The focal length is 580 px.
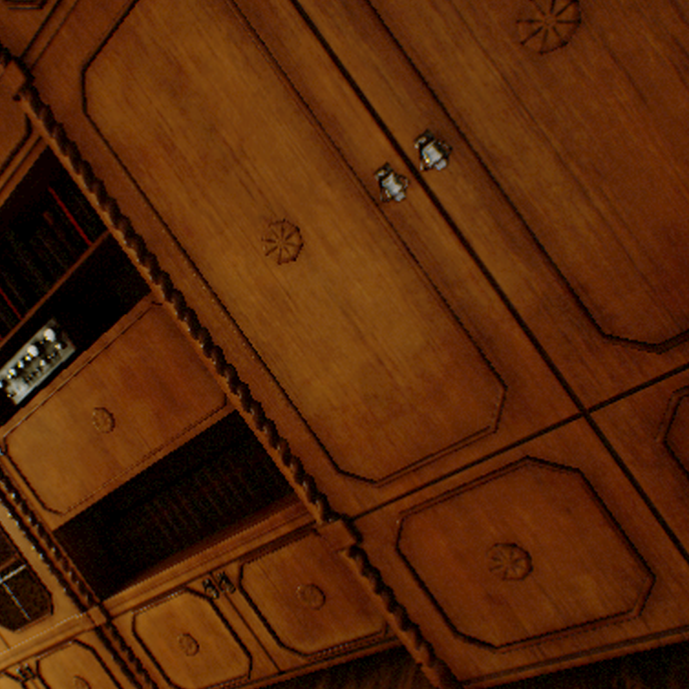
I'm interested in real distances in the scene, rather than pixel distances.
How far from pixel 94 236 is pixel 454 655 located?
1.66 metres

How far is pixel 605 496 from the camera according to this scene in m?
1.30

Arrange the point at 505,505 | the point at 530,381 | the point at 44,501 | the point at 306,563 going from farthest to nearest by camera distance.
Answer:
the point at 44,501
the point at 306,563
the point at 505,505
the point at 530,381

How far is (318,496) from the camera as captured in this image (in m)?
1.49

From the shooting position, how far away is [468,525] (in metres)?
1.41

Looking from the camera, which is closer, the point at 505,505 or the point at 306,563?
the point at 505,505

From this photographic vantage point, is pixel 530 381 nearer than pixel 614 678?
Yes

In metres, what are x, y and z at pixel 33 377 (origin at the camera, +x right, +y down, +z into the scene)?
(-1.16, 0.12, 2.02)

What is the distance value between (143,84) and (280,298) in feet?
1.94

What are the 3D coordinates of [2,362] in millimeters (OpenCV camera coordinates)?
(-1429, 77, 2247)

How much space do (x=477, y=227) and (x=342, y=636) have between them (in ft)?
4.68

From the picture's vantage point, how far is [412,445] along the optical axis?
139cm

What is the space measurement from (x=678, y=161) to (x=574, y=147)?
0.54 ft

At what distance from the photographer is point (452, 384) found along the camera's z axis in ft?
4.35

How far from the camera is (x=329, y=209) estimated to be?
1292 mm

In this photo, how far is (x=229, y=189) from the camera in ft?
4.40

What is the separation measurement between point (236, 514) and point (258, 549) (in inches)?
9.1

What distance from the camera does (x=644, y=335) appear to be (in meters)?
1.20

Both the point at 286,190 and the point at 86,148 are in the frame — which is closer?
the point at 286,190

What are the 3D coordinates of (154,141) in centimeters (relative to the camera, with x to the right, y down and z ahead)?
(-46, -48, 136)

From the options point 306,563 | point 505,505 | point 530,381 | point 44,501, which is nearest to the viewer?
point 530,381

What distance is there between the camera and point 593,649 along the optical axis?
1.41 m

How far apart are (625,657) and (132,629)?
5.69ft
